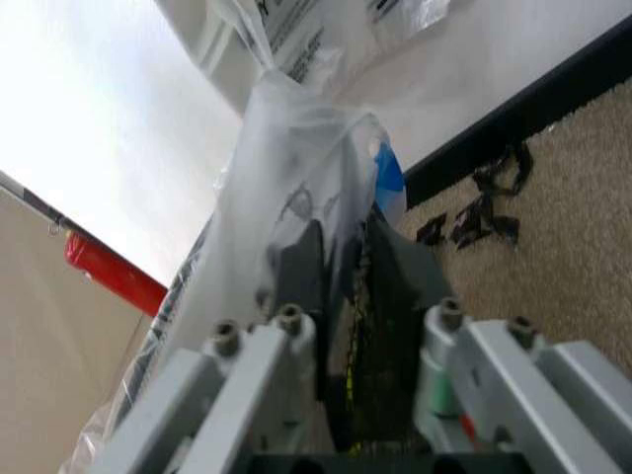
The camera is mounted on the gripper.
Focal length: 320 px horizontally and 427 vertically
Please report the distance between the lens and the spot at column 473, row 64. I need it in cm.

~35.5 centimetres

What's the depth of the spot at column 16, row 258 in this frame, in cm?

~164.8 centimetres

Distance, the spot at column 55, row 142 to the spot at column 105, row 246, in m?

~0.287 metres

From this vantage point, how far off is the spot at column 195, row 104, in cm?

~48.7 centimetres

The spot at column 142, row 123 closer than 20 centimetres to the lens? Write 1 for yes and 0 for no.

0

